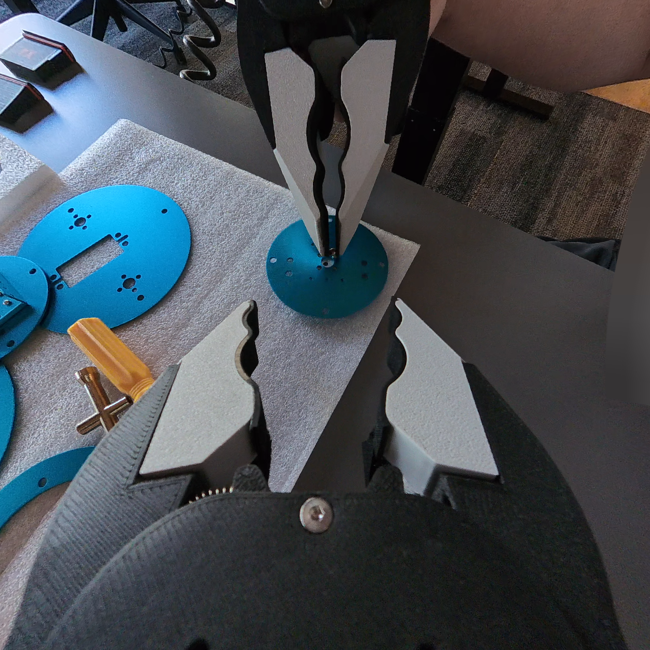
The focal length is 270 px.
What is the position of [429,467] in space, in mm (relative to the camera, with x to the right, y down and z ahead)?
(24, 32, 62)

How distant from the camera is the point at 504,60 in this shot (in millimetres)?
220

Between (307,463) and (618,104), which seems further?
(618,104)

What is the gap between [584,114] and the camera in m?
1.226

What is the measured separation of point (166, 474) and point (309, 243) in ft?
0.508

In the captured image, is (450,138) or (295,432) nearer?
(295,432)

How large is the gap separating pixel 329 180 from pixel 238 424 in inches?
7.99

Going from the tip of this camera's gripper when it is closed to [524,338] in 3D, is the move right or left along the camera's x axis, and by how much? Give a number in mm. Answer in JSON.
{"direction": "right", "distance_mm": 125}

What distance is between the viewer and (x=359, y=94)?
136mm

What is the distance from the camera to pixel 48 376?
163 millimetres

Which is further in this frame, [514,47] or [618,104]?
[618,104]

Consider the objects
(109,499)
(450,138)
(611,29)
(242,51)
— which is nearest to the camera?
(109,499)

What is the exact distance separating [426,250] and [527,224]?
1.150m

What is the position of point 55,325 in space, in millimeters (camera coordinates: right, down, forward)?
(-171, 1, 172)

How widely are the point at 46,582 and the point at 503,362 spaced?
0.196 metres

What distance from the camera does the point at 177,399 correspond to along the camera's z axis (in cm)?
7.8

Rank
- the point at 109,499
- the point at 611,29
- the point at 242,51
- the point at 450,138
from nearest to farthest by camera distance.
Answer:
the point at 109,499 < the point at 242,51 < the point at 611,29 < the point at 450,138

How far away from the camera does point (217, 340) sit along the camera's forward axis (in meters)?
0.102

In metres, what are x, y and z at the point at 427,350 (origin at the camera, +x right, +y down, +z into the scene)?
(0.036, 0.009, 0.096)

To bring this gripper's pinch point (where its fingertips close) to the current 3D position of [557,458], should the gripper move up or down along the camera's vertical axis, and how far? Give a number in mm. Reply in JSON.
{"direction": "down", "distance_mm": 87}

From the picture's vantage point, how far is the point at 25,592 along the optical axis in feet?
0.147

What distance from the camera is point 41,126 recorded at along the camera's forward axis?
24.0 centimetres

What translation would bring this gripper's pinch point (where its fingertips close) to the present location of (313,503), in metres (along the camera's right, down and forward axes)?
(-0.002, 0.049, -0.100)

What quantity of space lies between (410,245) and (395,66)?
95 millimetres

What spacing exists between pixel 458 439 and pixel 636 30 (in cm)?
32.6

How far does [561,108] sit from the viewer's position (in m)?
1.243

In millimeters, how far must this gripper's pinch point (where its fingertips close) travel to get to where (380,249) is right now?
61
